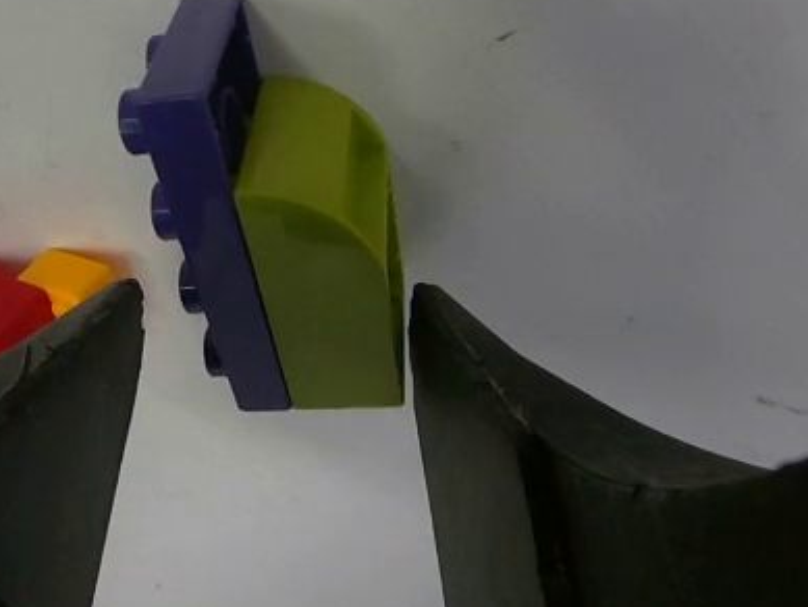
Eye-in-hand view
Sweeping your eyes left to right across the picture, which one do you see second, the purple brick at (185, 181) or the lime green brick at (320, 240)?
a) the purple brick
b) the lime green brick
b) the lime green brick
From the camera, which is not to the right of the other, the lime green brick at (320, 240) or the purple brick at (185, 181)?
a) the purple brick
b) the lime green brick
a) the purple brick
